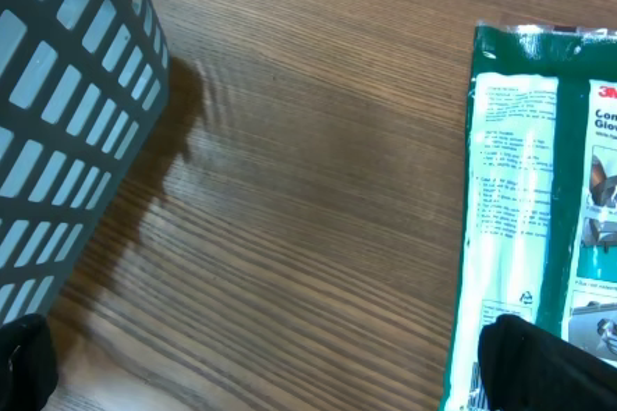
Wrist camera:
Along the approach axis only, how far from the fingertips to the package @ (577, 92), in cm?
Something like 22.7 cm.
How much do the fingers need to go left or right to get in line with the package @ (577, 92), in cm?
20.5 cm to the right.
